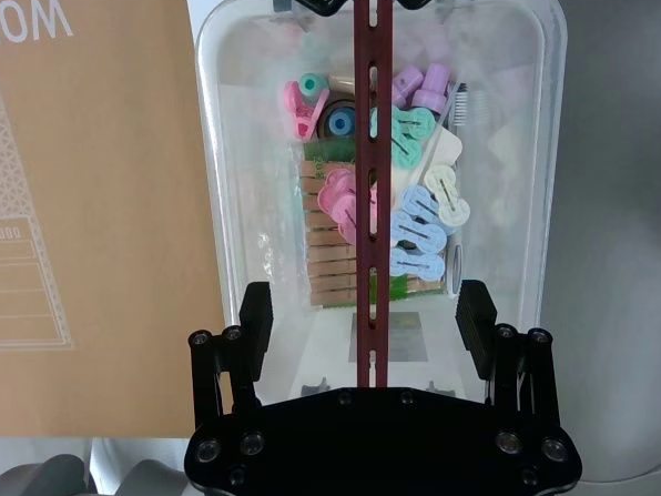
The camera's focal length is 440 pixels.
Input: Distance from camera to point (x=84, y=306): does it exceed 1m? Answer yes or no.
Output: No
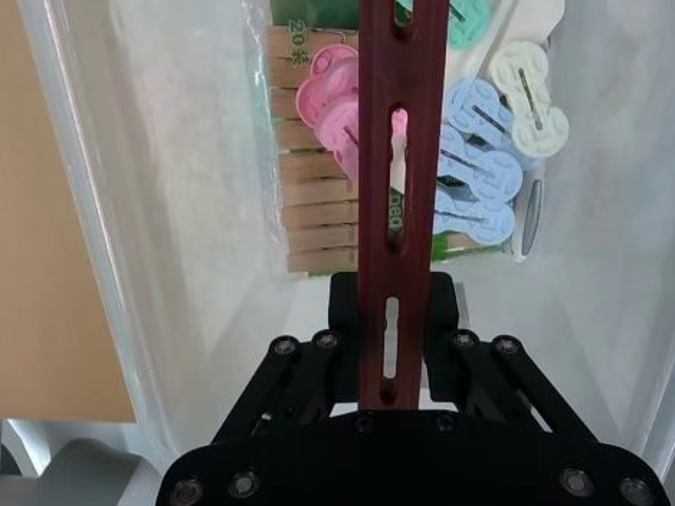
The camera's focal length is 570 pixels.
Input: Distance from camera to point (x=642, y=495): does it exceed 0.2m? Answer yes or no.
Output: No
